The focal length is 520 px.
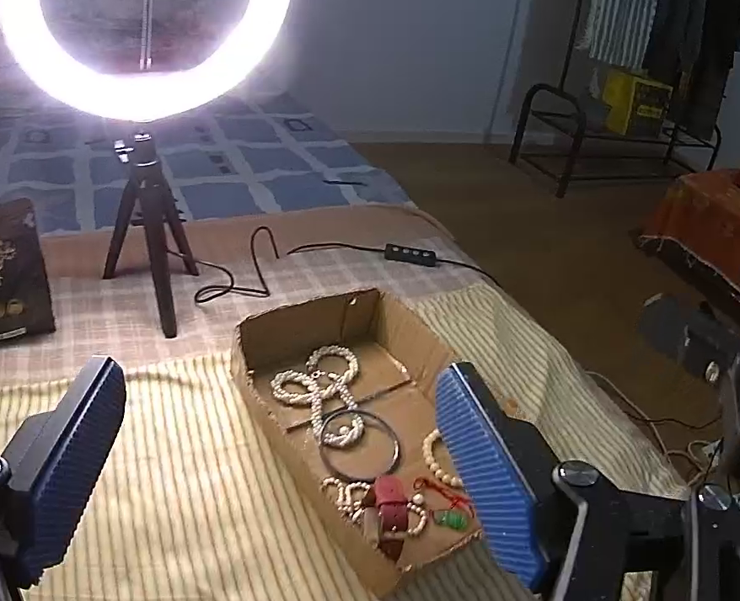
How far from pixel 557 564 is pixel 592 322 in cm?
134.8

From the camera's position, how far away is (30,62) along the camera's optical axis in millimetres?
320

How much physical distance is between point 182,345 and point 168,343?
0.049 feet

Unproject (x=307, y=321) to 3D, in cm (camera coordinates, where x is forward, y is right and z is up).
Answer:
(49.5, -5.9, -2.1)

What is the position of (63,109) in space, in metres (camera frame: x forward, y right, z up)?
(0.993, -0.702, 0.435)

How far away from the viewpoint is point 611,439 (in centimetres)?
49.3

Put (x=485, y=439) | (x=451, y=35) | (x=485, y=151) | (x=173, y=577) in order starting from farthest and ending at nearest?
(x=485, y=151) > (x=451, y=35) > (x=173, y=577) > (x=485, y=439)

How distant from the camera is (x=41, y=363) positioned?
0.427 meters

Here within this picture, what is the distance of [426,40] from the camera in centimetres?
189.5

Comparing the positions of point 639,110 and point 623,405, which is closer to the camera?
point 623,405

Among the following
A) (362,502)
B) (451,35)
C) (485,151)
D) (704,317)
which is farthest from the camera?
(485,151)

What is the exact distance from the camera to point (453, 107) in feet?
7.066

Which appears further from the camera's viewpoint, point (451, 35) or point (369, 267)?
point (451, 35)

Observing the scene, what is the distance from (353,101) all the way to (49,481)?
2.011 m

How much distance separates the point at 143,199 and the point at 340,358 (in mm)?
250

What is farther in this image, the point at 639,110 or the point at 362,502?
the point at 639,110

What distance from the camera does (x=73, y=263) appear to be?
0.555 m

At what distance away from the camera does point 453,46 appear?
77.27 inches

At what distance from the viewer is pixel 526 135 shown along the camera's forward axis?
2378 millimetres

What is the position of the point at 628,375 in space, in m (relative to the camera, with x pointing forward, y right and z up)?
(1.137, 0.626, -0.194)

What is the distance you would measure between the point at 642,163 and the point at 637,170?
0.638 feet

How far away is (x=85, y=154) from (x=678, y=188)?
175.4 cm

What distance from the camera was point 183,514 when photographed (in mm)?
351
